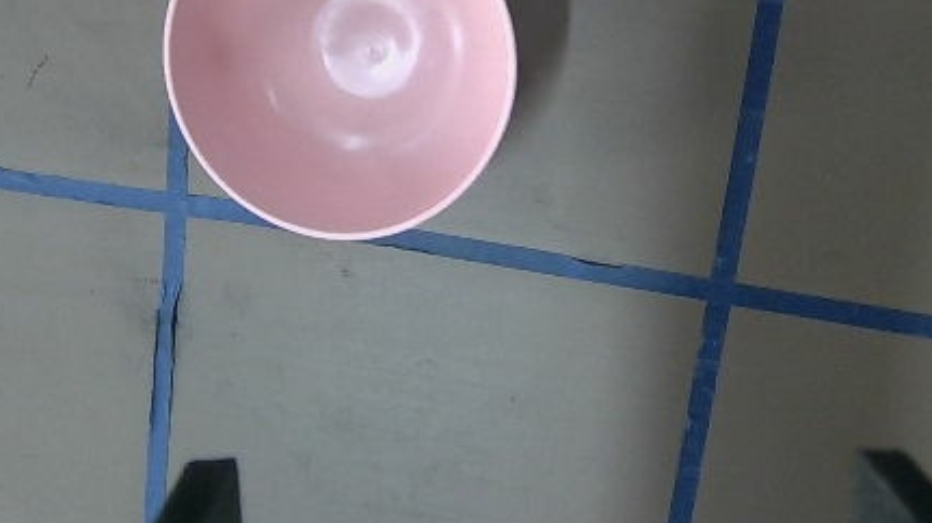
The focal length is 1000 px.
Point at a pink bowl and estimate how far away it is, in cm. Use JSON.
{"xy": [340, 50], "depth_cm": 41.9}
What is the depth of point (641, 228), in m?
0.418
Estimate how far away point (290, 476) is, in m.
0.465
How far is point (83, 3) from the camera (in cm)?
44.2
